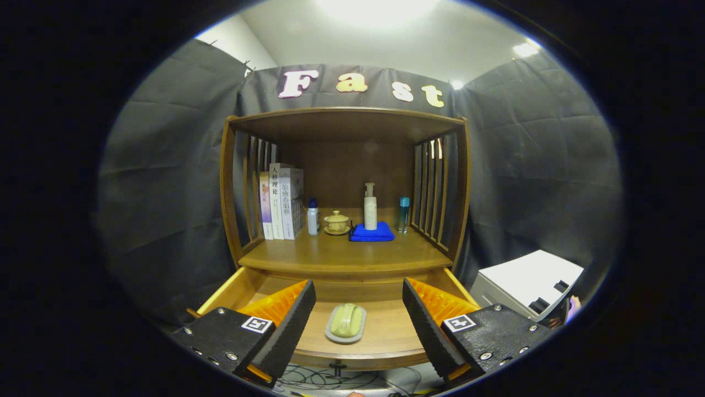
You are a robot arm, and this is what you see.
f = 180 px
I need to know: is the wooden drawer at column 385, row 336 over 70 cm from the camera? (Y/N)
N.
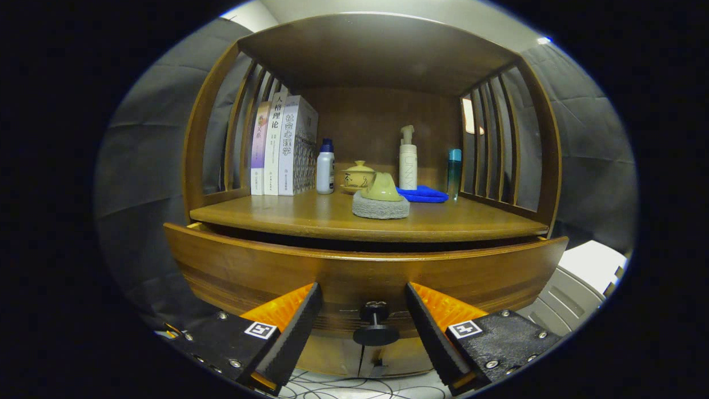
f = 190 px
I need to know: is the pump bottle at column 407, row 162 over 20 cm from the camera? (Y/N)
Y.
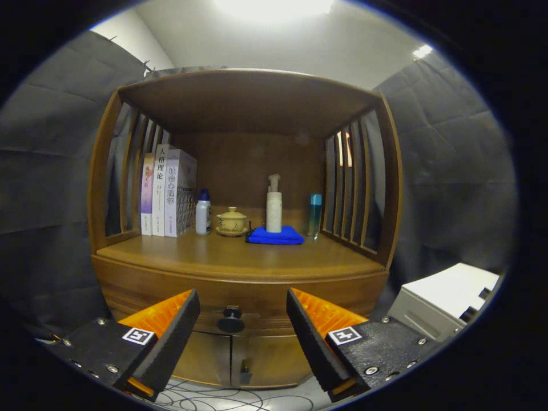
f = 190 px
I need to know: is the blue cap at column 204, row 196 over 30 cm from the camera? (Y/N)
Y.
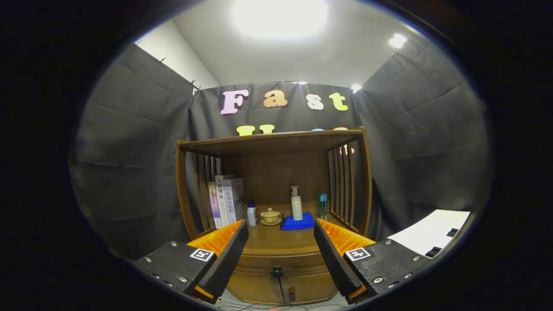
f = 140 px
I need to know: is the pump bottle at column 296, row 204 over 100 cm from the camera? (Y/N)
N.
